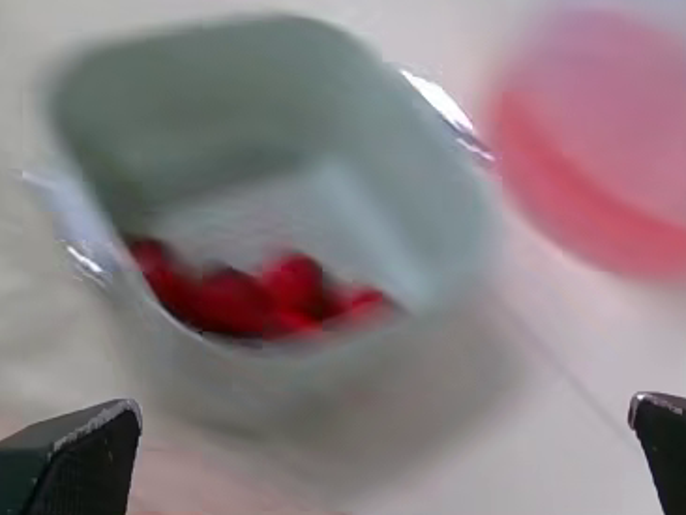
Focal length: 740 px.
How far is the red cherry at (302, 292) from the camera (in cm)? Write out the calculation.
Physical span ≈ 2.8 cm
Edge pixels: (280, 259), (316, 313)
Span in the image = √((316 - 280)² + (313 - 259)²) = 65 px
Depth = focal length × physical span / span in the image = 740 × 2.8 / 65 = 31.9 cm
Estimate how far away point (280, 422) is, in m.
0.272
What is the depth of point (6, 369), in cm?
25.4
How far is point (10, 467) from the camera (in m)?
0.071
